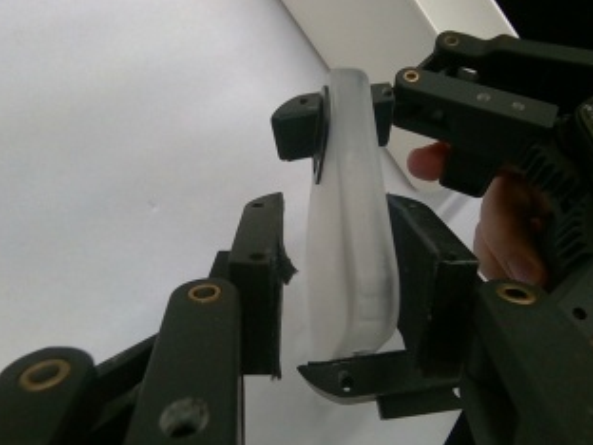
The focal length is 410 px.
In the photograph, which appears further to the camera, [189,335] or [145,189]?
[145,189]

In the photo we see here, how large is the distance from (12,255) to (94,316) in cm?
4.7

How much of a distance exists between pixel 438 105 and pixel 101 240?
17.6cm

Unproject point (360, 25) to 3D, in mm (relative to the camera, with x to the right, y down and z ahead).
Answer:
(45, -139, 293)

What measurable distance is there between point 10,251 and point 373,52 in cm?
25.7

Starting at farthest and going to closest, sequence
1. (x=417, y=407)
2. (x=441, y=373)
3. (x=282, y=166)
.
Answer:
1. (x=282, y=166)
2. (x=417, y=407)
3. (x=441, y=373)

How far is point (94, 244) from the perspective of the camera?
0.213 metres

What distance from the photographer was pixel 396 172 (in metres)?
0.343

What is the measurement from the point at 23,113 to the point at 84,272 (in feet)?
0.298

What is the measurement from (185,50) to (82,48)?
64 mm

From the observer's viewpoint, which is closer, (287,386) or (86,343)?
(86,343)

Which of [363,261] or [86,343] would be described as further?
[86,343]

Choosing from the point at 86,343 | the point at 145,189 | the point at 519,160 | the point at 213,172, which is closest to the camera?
the point at 519,160

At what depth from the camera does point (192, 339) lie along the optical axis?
0.061m

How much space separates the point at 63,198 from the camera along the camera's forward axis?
0.696ft

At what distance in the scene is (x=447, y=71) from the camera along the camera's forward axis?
142 mm

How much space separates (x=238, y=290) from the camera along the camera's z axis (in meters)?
0.078

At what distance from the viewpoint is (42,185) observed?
0.209 meters

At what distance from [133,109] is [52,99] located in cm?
4.3

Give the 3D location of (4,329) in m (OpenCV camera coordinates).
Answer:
(-0.132, 0.049, 0.184)

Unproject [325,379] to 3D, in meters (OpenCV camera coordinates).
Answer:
(0.007, 0.037, 0.097)

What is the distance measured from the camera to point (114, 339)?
205 millimetres

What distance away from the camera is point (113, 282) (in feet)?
0.696
